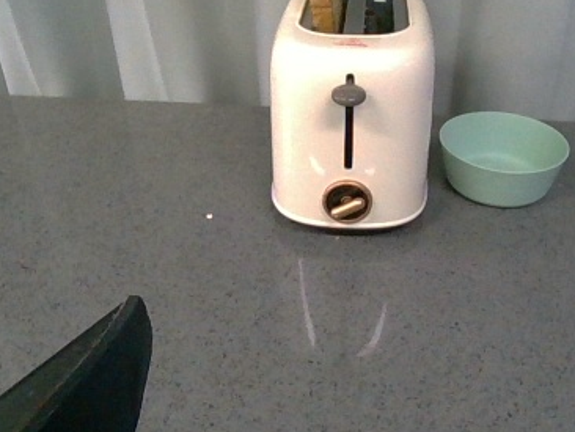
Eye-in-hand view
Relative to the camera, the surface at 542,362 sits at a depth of 407 mm.
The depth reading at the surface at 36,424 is 74 mm.
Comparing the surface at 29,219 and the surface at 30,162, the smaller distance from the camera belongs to the surface at 29,219.
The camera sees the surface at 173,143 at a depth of 695 mm.
